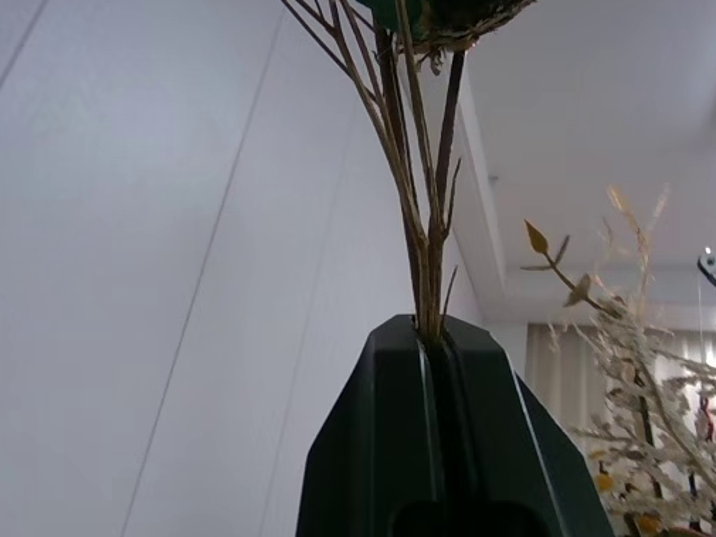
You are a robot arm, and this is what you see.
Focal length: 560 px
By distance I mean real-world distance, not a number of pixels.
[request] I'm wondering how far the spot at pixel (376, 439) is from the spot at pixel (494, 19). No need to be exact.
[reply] It comes to 3 in.
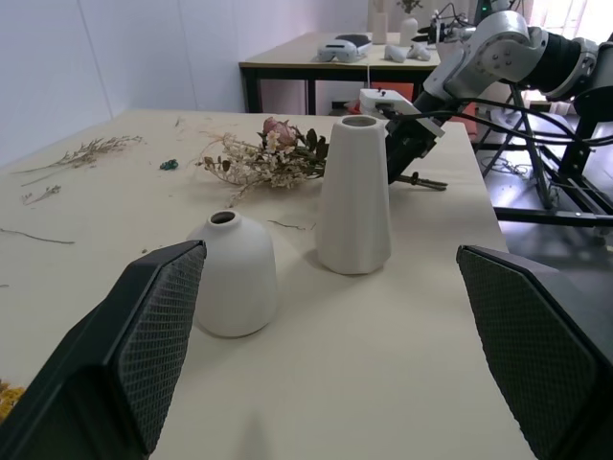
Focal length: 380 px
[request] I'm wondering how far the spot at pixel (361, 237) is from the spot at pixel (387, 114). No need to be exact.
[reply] It comes to 7 in.
